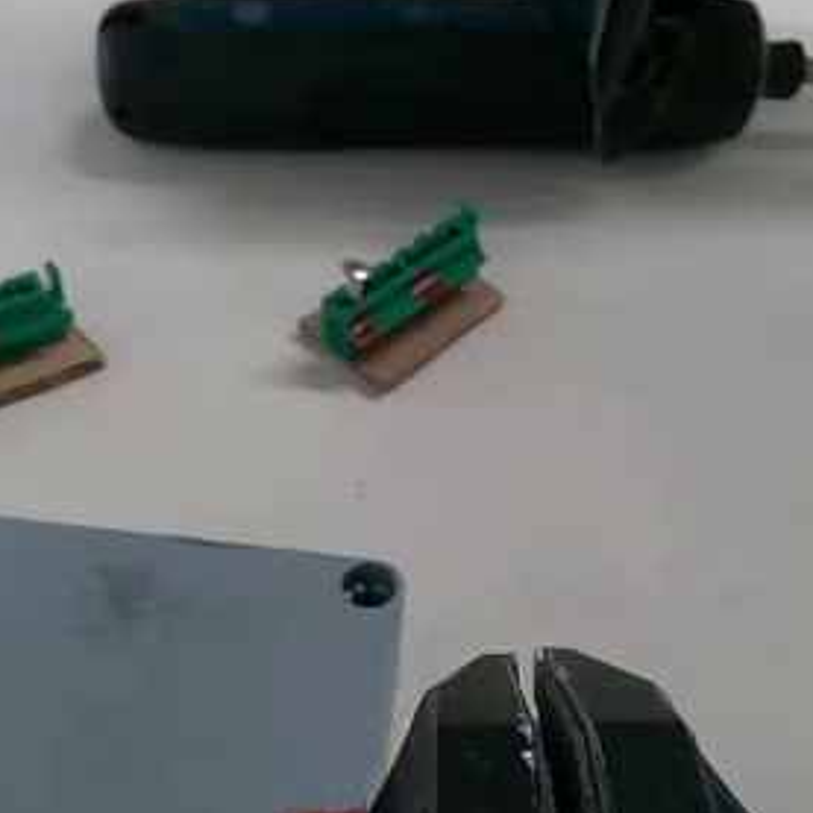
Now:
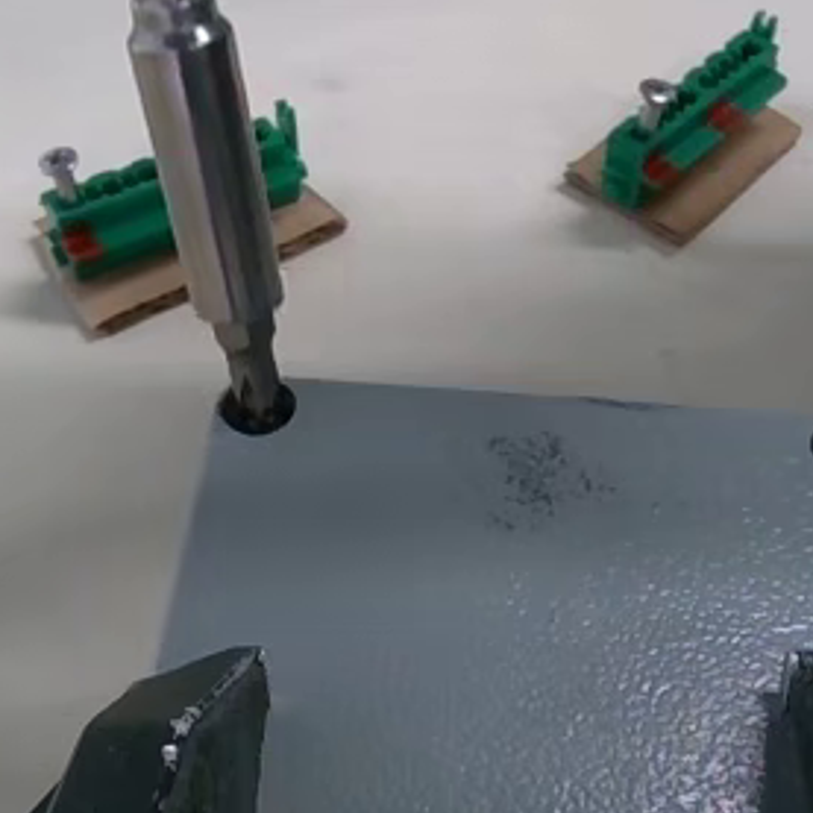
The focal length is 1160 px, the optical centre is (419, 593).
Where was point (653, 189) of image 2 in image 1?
[360, 346]
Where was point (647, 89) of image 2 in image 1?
[349, 268]
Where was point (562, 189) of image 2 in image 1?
[296, 338]
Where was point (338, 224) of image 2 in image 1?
[98, 362]
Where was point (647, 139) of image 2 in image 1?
[353, 305]
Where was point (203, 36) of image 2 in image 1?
moved
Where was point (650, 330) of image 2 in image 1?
[349, 463]
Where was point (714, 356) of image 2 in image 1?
[399, 487]
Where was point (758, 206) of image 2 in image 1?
[458, 362]
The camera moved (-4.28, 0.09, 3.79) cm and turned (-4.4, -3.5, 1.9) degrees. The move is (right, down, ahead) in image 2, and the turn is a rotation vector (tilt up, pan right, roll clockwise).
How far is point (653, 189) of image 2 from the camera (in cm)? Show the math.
Match in image 1: (360, 346)
Lens distortion: small
Corrected for the turn = (360, 346) rotated by (4.4, 3.5, -1.9) degrees = (421, 253)
Shift in x = 421 - 653 = -232 px
Pixels from centre = 421 - 419 = 2 px
Depth = (focal length * move right - pixels from centre * move ahead) / shift = (1160 * (-4.28) - 2 * 3.79) / (-232) = (-4964.8 - 7.58) / (-232) = -4972.38 / (-232) = 21.4 cm
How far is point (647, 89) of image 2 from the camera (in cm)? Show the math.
Match in image 1: (349, 268)
Lens distortion: small
Corrected for the turn = (349, 268) rotated by (4.4, 3.5, -1.9) degrees = (407, 172)
Shift in x = 407 - 647 = -240 px
Pixels from centre = 407 - 419 = -12 px
Depth = (focal length * move right - pixels from centre * move ahead) / shift = (1160 * (-4.28) - (-12) * 3.79) / (-240) = (-4964.8 - (-45.48)) / (-240) = -4919.32 / (-240) = 20.5 cm
